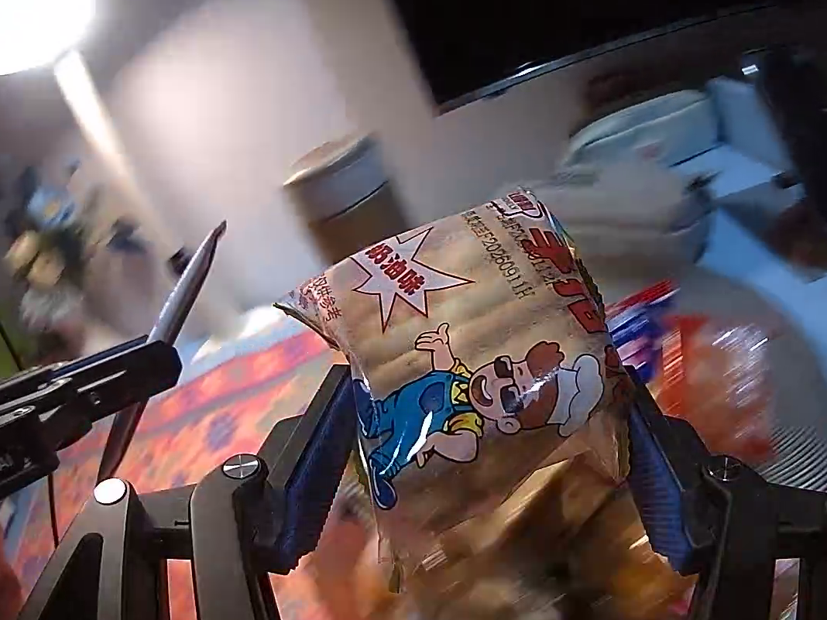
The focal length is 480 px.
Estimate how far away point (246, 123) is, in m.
0.506
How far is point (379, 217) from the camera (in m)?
0.288
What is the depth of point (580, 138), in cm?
51.0
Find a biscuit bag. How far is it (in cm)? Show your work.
Location: (471, 321)
Edge pixels: (358, 425), (603, 315)
Size in pixels = √((603 - 358)² + (425 - 315)²) = 269 px
Physical size ≈ 6.3 cm
Distance from the camera = focal length · physical size / size in pixels = 480 · 6.3 / 269 = 11.2 cm
